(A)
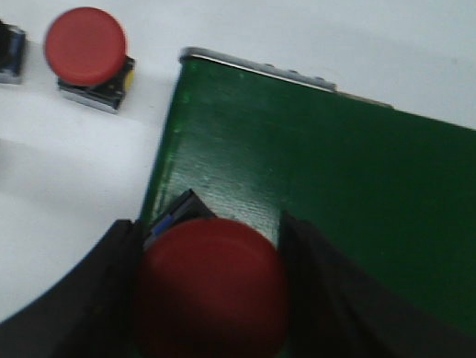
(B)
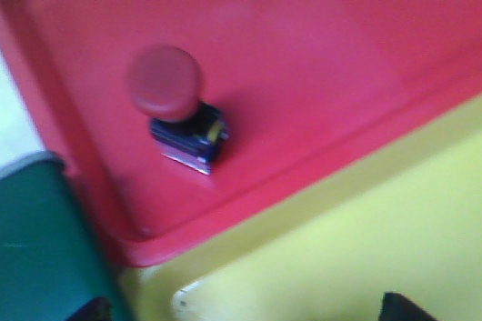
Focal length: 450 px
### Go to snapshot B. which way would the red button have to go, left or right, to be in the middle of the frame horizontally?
Right

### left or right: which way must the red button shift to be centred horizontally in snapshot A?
Right

